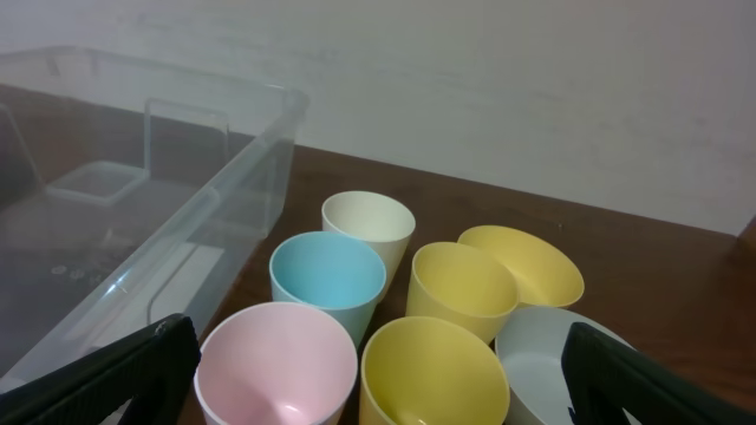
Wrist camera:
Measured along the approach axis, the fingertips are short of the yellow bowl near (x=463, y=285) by 18.7 centimeters.
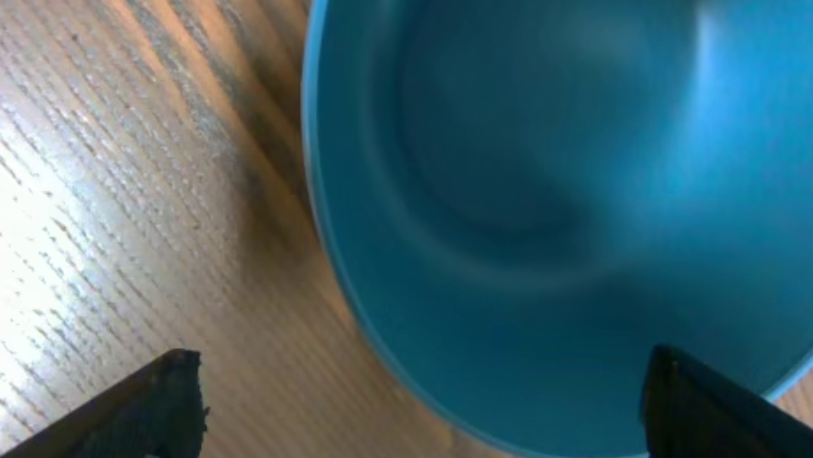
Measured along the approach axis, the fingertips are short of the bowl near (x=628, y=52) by 11.6 centimeters.
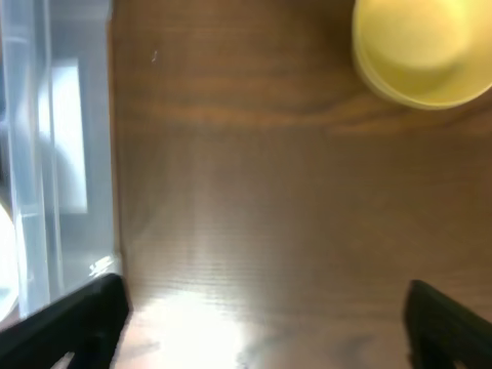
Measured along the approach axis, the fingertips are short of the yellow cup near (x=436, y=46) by 22.8 centimeters.
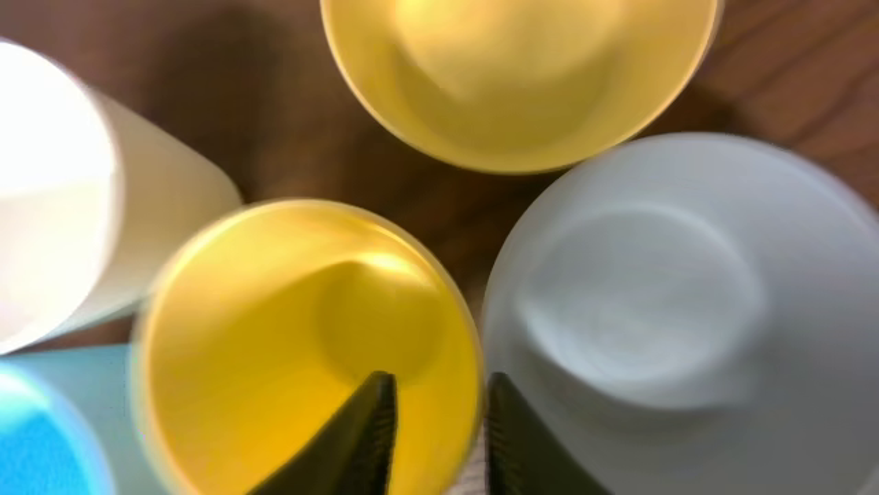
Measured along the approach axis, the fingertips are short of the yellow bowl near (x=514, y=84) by 11.5 centimeters.
